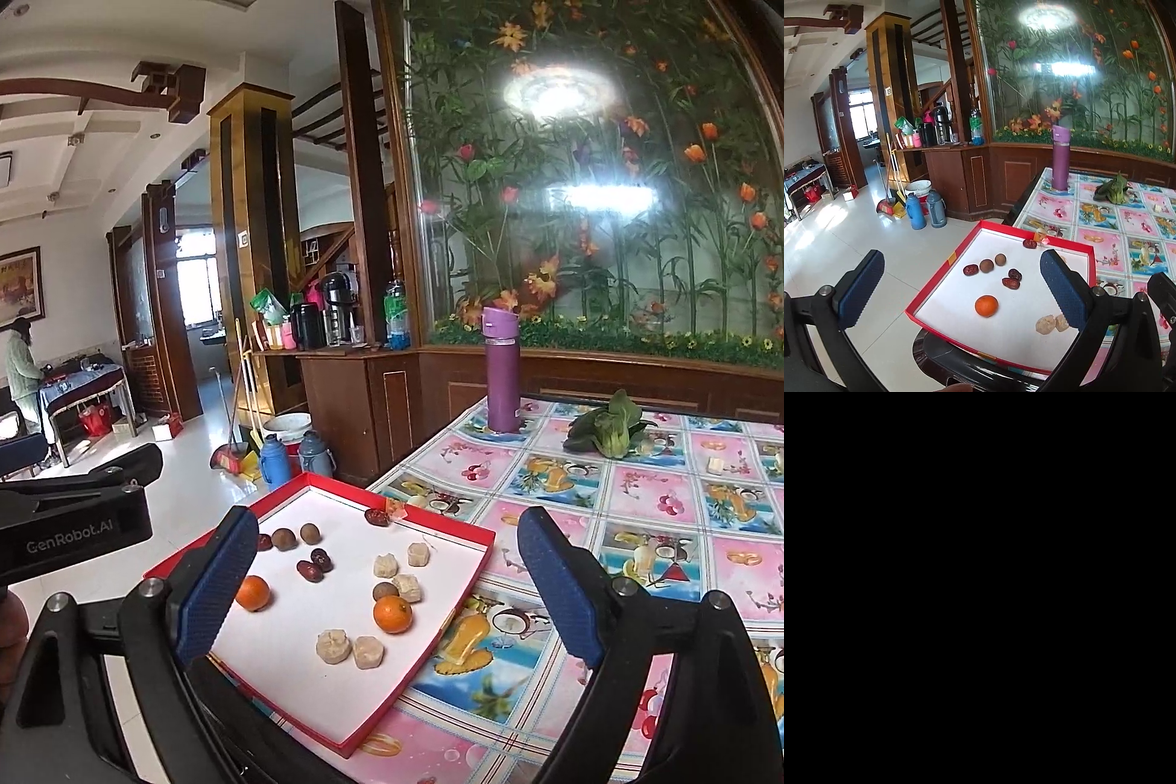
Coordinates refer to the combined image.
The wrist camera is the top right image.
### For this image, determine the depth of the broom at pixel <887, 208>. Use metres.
I'd estimate 2.039 metres.

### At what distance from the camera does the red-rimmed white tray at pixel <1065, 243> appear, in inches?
Estimated at 13.7 inches.

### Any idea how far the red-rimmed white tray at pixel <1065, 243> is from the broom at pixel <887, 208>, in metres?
About 2.134 metres, straight-line.

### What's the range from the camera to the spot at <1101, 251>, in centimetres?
About 34.0 centimetres from the camera.

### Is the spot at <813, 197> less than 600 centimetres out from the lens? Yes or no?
Yes.

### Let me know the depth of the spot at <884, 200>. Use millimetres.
Looks like 2161 millimetres.

